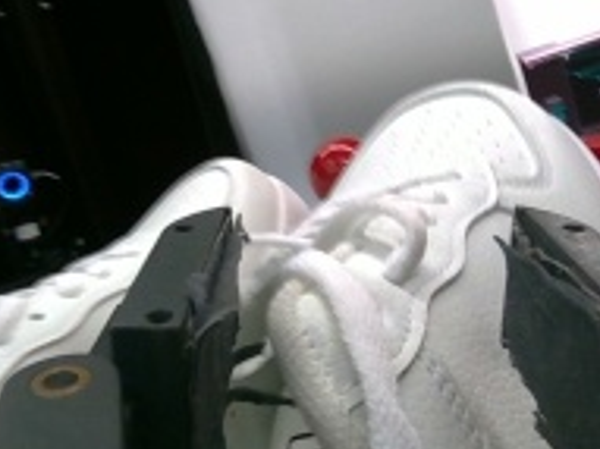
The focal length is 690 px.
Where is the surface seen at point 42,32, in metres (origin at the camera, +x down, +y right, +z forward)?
(-0.400, -0.535, 1.428)

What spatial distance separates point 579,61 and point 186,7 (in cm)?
87.0

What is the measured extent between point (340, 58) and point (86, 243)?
719 mm

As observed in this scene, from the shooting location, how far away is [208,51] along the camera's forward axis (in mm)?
1692

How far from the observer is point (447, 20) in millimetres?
1520

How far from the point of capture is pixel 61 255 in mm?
1437

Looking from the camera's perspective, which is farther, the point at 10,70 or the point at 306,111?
the point at 306,111

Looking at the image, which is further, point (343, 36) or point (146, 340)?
point (343, 36)

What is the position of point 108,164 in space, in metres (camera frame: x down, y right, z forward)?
(-0.136, -0.434, 1.561)

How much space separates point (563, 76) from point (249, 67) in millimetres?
733

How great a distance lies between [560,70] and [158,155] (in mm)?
904

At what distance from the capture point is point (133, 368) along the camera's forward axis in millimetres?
74

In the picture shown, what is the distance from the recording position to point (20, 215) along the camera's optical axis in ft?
4.532

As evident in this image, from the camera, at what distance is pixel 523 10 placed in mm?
1532

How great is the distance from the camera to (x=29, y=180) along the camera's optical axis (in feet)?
4.622

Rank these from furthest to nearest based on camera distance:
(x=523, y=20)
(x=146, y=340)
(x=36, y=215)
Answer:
(x=523, y=20)
(x=36, y=215)
(x=146, y=340)

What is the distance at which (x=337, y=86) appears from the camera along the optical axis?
163.0cm

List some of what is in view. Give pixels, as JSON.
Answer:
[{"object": "laces", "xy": [350, 318]}]
